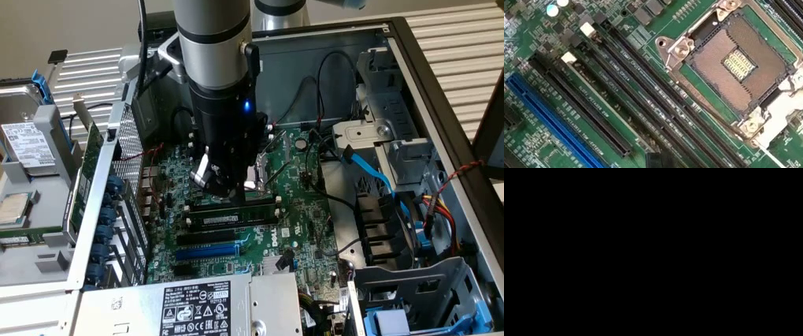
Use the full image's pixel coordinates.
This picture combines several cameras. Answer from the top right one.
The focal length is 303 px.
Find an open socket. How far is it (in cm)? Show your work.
Location: (742, 62)
Opposite edges: (701, 101), (780, 28)
Size in the image = sqrt((780 - 701)**2 + (101 - 28)**2) = 108 px
Actual size ~ 7.6 cm
Distance from the camera = focal length * actual size / size in the image = 303 * 7.6 / 108 = 21.3 cm
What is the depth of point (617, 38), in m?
0.20
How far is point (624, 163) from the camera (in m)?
0.20
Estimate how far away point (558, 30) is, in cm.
20.4
